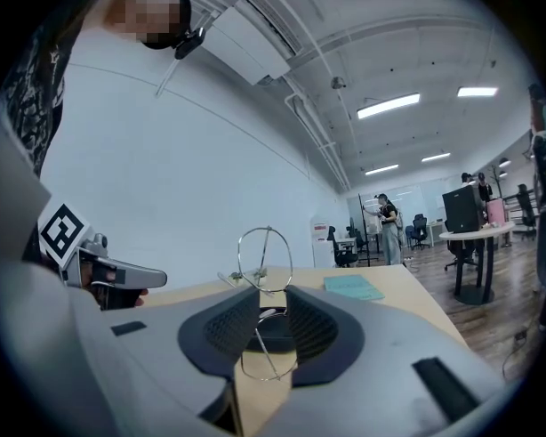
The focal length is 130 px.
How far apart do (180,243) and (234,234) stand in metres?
0.407

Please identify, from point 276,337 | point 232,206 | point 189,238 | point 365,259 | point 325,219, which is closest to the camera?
point 276,337

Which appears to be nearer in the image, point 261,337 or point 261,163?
point 261,337

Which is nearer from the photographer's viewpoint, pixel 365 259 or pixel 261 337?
pixel 261 337

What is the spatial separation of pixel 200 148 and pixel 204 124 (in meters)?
0.267

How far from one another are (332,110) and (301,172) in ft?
6.638

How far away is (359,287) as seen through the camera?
399mm

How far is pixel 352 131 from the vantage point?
2389 mm

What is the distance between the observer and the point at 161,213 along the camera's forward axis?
62.5 centimetres

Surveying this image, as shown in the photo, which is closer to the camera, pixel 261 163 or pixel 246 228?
pixel 246 228

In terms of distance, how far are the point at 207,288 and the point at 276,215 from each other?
3.495 ft

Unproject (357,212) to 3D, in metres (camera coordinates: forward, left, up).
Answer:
(4.578, -3.166, 0.229)

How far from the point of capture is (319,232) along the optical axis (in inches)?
90.02

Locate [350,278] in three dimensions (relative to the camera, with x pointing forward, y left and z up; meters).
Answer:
(0.512, -0.340, -0.261)

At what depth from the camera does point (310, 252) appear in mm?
2180

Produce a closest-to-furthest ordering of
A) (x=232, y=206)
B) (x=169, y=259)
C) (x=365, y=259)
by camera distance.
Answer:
(x=169, y=259) → (x=232, y=206) → (x=365, y=259)

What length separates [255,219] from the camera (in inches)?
49.09

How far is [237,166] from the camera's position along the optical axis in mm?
1176

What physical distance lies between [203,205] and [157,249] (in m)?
0.401

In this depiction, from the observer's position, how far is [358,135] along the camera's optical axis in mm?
3398

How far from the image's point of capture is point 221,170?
1022 mm

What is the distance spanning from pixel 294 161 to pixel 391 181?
4335mm

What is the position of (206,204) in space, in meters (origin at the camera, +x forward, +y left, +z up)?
(0.872, 0.460, 0.098)
